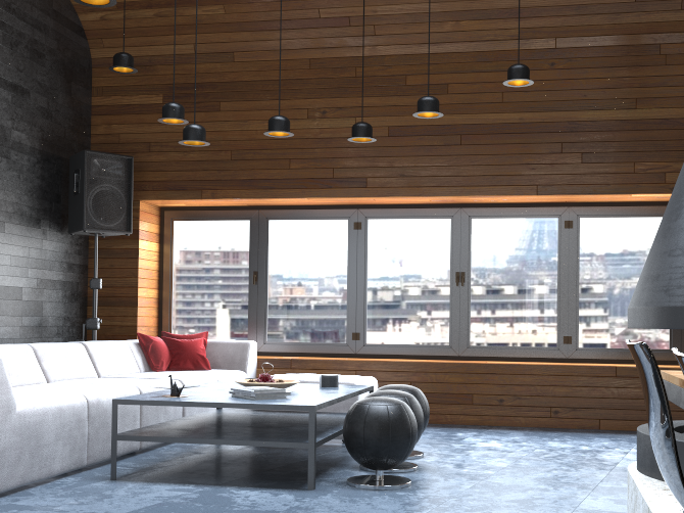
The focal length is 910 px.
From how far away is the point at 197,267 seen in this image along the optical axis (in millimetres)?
8781

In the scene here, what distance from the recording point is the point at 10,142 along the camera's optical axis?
24.1 feet

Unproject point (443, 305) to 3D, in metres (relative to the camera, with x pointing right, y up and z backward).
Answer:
(0.93, -0.44, -8.22)

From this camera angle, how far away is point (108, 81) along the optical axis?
339 inches

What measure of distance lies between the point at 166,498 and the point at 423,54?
16.1ft

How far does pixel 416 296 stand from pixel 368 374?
908 millimetres

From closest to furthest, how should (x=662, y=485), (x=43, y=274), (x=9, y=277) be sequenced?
(x=662, y=485), (x=9, y=277), (x=43, y=274)

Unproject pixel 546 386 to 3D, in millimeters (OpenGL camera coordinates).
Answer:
(1719, -1093, -7505)

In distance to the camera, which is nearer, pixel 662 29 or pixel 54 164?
pixel 662 29

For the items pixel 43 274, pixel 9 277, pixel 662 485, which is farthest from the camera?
pixel 43 274

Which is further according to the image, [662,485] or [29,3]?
[29,3]

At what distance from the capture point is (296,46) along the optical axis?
26.9 ft

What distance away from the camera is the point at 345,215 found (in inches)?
333

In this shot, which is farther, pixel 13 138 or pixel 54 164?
pixel 54 164

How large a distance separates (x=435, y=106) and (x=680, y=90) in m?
2.53

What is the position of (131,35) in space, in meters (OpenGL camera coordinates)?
(-1.92, 2.01, -8.46)

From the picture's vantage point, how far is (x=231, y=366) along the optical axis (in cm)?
780

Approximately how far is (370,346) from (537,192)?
2.07 m

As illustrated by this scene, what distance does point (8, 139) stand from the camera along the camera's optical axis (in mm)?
7318

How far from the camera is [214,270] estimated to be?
873cm

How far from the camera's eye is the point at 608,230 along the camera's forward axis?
313 inches

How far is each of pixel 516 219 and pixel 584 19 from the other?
5.83 ft

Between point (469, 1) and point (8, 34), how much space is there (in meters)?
3.73
